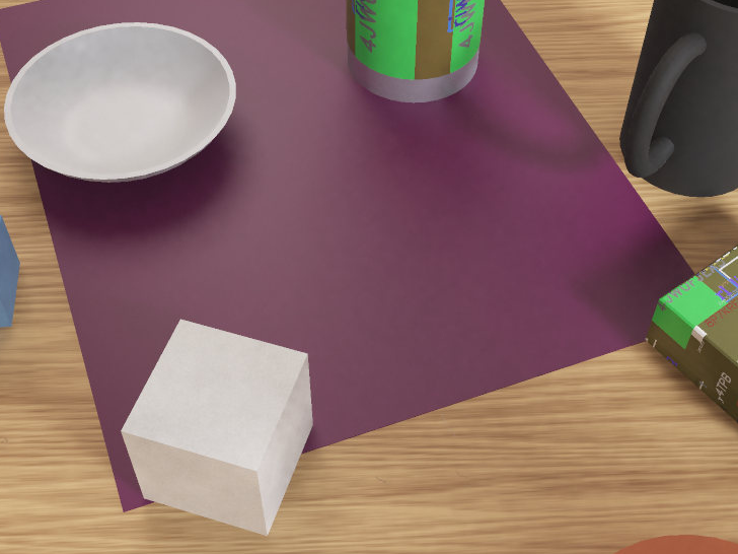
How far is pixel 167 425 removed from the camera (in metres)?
0.372

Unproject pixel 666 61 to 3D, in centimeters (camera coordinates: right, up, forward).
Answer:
(11.7, 8.5, 43.1)

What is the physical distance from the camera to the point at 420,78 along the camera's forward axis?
0.531 m

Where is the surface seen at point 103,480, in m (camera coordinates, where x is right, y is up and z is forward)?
(-0.100, -0.077, 0.414)

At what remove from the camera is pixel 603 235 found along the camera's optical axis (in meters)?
0.490

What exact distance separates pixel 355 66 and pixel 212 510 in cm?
24.6

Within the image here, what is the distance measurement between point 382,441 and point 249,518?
0.203 feet

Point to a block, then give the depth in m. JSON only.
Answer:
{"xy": [221, 425], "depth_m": 0.372}

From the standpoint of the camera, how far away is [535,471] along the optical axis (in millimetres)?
417

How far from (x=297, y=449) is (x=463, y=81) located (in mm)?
223

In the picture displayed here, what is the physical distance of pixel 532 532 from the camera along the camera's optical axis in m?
0.402

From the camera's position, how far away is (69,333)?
1.498ft

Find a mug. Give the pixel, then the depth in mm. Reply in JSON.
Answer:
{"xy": [712, 86], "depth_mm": 454}

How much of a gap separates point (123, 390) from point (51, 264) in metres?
0.076

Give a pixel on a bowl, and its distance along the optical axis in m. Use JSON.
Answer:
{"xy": [120, 101], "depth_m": 0.537}

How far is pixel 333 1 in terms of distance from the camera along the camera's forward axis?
0.592m

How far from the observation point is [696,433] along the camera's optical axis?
42.7 cm
